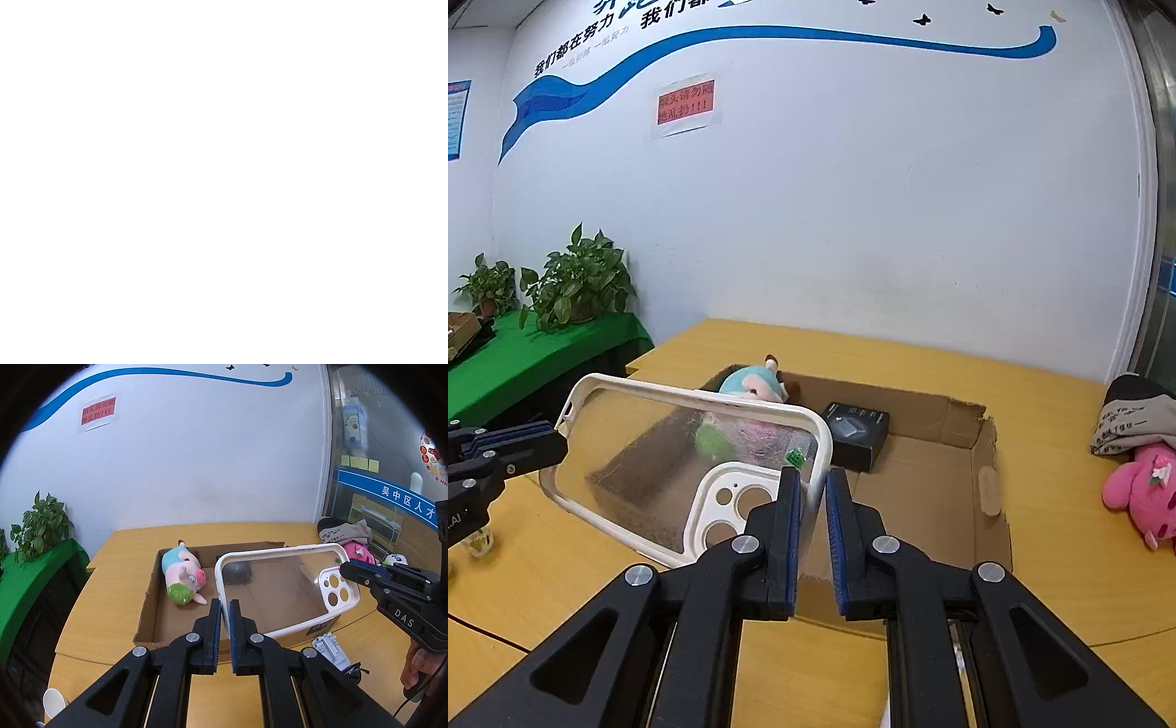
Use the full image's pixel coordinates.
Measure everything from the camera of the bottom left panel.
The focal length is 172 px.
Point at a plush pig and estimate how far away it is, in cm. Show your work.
Pixel: (185, 579)
Edge pixels: (164, 578), (202, 570)
Size in the image = sqrt((202 - 164)**2 + (578 - 570)**2) = 39 px
Actual size ~ 9.8 cm
Distance = focal length * actual size / size in the image = 172 * 9.8 / 39 = 43.2 cm
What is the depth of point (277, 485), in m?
0.95
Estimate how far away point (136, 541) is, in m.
0.76
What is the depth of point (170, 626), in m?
0.37
